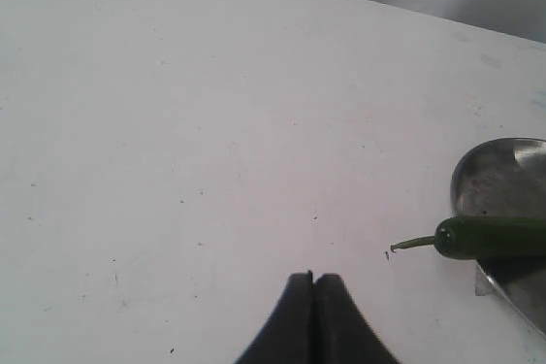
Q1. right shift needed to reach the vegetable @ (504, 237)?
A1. Yes.

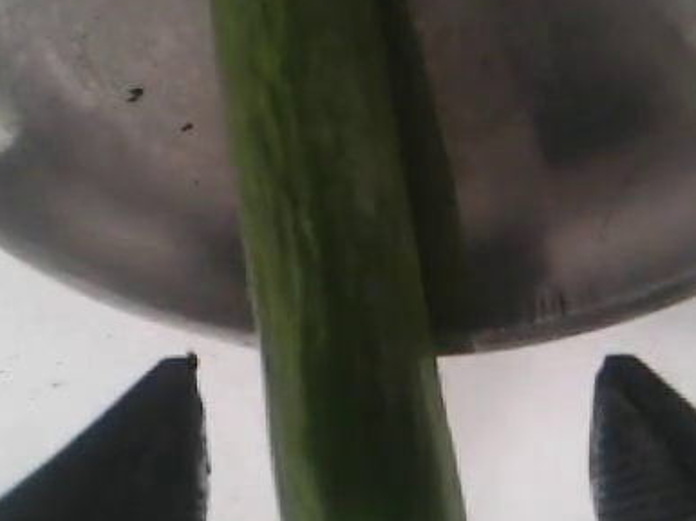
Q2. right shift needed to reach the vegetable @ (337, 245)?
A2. No.

